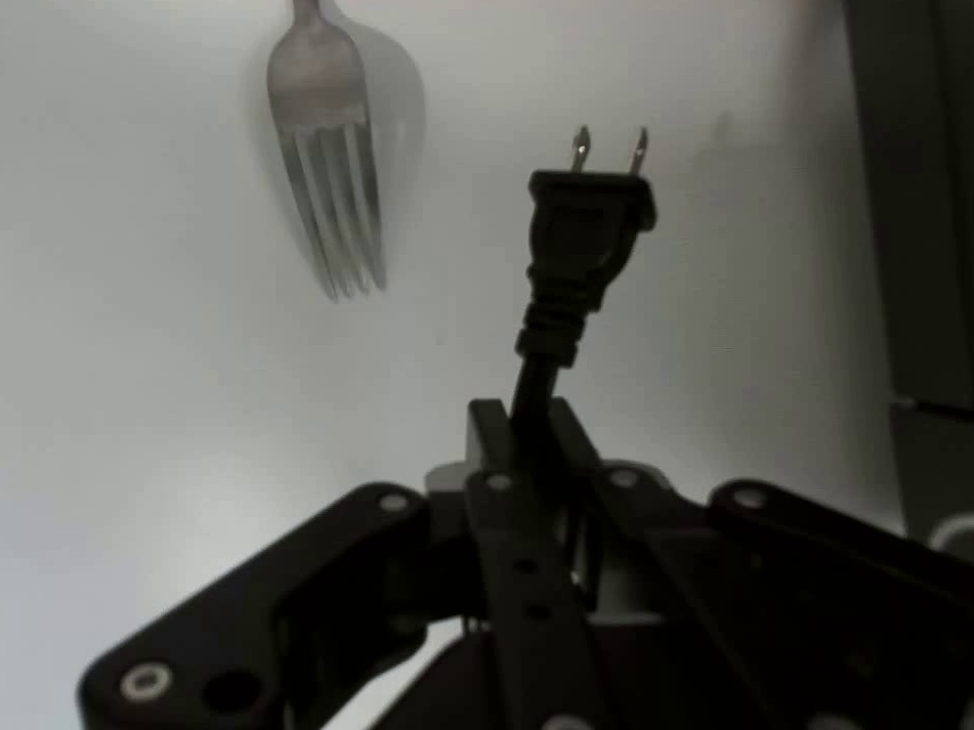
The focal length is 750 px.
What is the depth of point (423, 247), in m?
0.22
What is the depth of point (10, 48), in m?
0.20
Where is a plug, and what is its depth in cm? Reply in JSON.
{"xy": [585, 231], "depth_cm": 14.9}
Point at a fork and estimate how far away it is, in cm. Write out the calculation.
Pixel: (320, 84)
Endpoints: (278, 151), (373, 138)
Apparent size = √((373 − 278)² + (151 − 138)²) = 96 px
Real size ≈ 2.6 cm
Distance = focal length × real size / apparent size = 750 × 2.6 / 96 = 20.3 cm
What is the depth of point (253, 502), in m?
0.23
